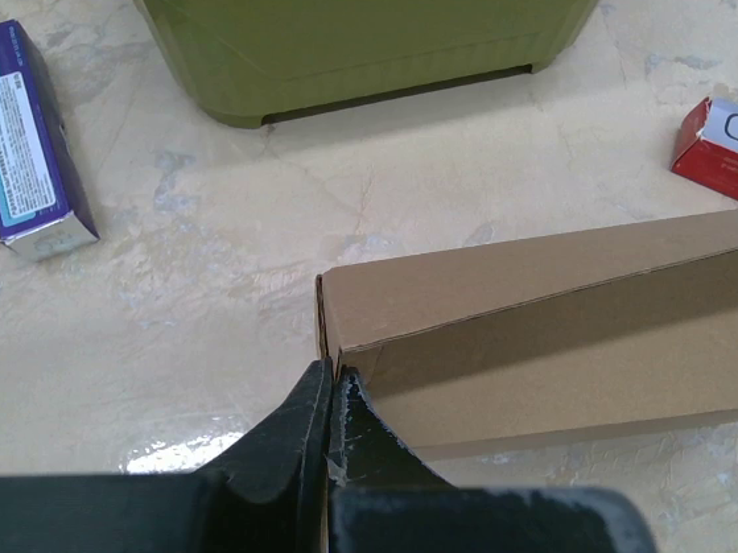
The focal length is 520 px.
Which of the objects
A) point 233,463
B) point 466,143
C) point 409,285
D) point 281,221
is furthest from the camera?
point 466,143

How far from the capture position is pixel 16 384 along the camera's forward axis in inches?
13.01

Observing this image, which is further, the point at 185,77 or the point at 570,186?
the point at 570,186

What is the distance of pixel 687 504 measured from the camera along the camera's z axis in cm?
32.3

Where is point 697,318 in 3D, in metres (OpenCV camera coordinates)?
(0.116, 0.015, 0.180)

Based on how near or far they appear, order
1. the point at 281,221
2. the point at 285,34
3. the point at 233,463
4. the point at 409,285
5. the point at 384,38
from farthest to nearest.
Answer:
the point at 281,221
the point at 384,38
the point at 285,34
the point at 409,285
the point at 233,463

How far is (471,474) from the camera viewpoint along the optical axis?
1.057ft

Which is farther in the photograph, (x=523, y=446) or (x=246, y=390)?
(x=246, y=390)

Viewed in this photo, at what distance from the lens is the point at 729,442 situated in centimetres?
33.9

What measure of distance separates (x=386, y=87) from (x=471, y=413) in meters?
0.309

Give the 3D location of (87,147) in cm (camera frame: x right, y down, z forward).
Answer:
(-22.1, -10.2, 40.2)

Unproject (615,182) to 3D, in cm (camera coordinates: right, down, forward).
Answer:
(19.7, -7.5, 41.2)

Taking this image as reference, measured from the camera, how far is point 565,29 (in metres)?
0.396

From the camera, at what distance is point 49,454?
0.315m

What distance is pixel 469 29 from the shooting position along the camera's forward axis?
0.364 meters

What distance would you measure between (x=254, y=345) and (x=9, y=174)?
0.202m

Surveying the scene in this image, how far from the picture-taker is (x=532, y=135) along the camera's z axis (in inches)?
16.76

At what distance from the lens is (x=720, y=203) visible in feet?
1.344

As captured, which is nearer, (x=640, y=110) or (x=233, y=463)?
(x=233, y=463)

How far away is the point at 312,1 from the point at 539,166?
8.47 inches

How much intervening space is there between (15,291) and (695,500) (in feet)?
1.565

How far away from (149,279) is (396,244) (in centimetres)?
17.9
